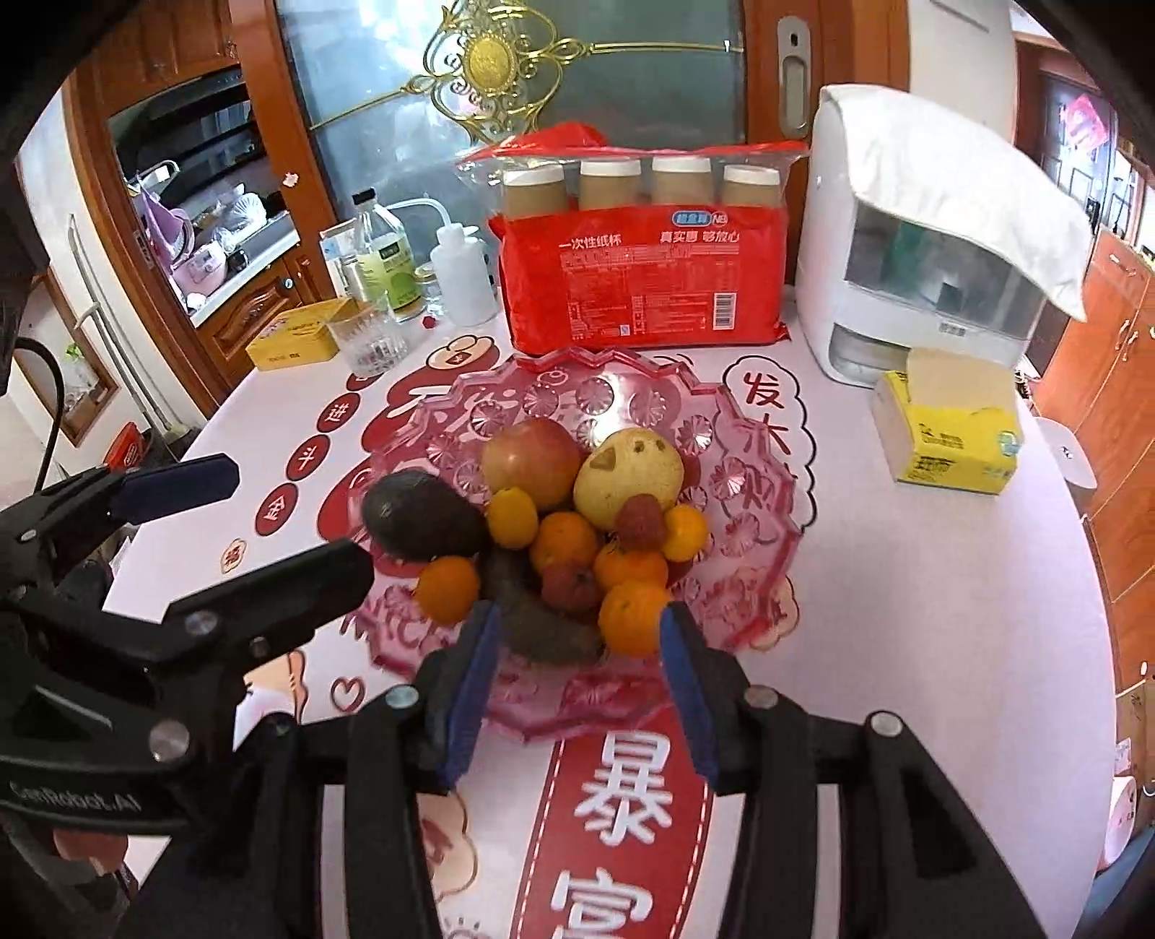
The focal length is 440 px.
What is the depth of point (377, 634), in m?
0.21
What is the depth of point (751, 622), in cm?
18.9
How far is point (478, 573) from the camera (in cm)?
25.9
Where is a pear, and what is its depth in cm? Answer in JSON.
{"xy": [626, 473], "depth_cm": 25.8}
